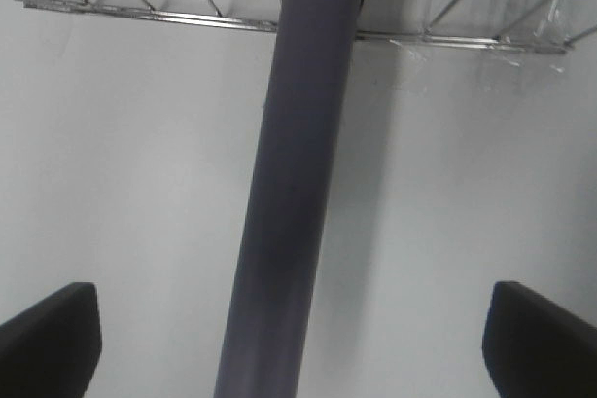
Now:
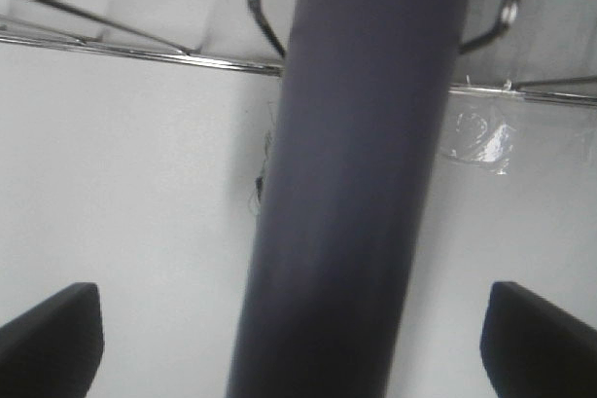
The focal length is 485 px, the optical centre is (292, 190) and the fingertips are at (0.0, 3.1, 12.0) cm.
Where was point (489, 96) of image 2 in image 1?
[410, 40]
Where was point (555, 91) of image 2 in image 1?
[453, 34]
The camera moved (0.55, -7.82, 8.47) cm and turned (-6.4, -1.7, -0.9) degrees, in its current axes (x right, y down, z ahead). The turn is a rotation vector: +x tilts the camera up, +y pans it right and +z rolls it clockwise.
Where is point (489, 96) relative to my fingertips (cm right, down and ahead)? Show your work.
Match in image 1: (410, 40)
Lens distortion: small
Corrected for the turn = (410, 40) rotated by (6.4, 1.7, 0.9) degrees = (434, -21)
Parallax in y = -21 - 96 = -117 px
Pixels from centre = -21 - 190 = -211 px
Depth = (focal length * move down - pixels from centre * move ahead) / parallax = (485 * (-7.82) - (-211) * 8.47) / (-117) = (-3792.7 - (-1787.17)) / (-117) = -2005.53 / (-117) = 17.1 cm
Right of the camera = (x - centre x) * depth / focal length = (489 - 292) * 17.1 / 485 = 6.9 cm
Down from the camera = (y - centre y) * depth / focal length = (96 - 190) * 17.1 / 485 = -3.3 cm
From the fingertips = (right, down, depth) - fingertips = (6.9, -3.3, 17.1) - (0.0, 3.1, 12.0) = (6.9, -6.4, 5.1) cm
Between the fingers? no
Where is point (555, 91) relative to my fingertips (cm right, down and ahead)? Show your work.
Match in image 1: (453, 34)
Lens distortion: small
Corrected for the turn = (453, 34) rotated by (6.4, 1.7, 0.9) degrees = (480, -27)
Parallax in y = -27 - 91 = -118 px
Pixels from centre = -27 - 190 = -217 px
Depth = (focal length * move down - pixels from centre * move ahead) / parallax = (485 * (-7.82) - (-217) * 8.47) / (-118) = (-3792.7 - (-1837.99)) / (-118) = -1954.71 / (-118) = 16.6 cm
Right of the camera ≈ 8.9 cm
Down from the camera ≈ -3.3 cm
From the fingertips = (right, down, depth) - fingertips = (8.9, -3.3, 16.6) - (0.0, 3.1, 12.0) = (8.9, -6.4, 4.6) cm
Between the fingers? no
